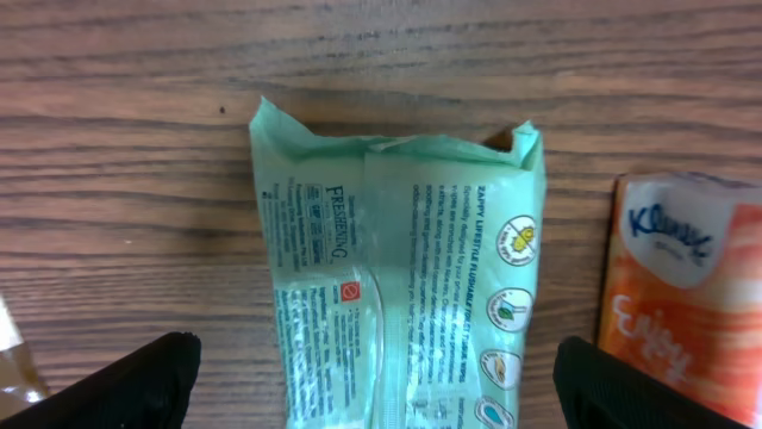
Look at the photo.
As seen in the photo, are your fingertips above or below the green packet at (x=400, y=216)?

Below

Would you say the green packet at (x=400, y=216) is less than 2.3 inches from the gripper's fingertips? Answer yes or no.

Yes

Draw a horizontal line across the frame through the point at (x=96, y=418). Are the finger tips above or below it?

Above

